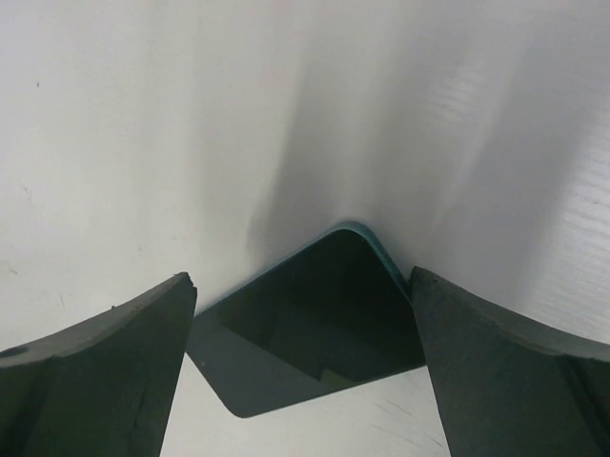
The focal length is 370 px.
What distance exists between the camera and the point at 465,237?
13.3 cm

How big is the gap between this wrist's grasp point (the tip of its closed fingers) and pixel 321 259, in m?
0.01

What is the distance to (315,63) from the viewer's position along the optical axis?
13.6 centimetres

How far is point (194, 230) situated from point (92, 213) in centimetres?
8.8

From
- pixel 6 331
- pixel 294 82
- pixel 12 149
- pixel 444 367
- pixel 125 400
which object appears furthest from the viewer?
pixel 6 331

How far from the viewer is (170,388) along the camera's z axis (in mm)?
121

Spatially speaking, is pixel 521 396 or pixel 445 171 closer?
pixel 521 396

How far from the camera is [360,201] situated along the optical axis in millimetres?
147

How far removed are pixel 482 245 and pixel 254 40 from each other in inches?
4.52

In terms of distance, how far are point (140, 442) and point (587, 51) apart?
162mm

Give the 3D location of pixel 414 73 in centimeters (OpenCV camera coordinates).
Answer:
(3.6, -5.3, 12.2)

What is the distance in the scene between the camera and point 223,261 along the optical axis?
19.5 centimetres

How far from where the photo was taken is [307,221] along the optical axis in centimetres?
16.1

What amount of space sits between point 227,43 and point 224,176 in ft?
0.18

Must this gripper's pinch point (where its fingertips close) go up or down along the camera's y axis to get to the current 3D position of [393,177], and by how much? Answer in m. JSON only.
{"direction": "up", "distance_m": 0.038}

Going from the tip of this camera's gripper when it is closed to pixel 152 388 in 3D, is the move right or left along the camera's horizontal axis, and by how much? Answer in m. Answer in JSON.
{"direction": "left", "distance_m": 0.043}

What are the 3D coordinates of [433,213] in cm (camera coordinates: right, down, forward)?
(4.6, -0.7, 13.6)

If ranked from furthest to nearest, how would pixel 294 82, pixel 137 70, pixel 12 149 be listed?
pixel 12 149
pixel 137 70
pixel 294 82

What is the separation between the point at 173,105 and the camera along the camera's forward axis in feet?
0.57

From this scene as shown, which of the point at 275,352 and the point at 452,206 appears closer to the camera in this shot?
the point at 452,206

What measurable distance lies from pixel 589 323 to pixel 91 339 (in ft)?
0.49

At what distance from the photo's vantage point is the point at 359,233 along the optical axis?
0.482 feet

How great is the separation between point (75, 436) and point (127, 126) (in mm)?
162

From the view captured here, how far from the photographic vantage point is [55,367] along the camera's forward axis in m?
0.07

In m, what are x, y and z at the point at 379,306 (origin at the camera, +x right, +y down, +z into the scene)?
(0.030, 0.030, 0.154)

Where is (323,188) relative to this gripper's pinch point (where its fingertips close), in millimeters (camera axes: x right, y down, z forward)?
(9, -36, 3)
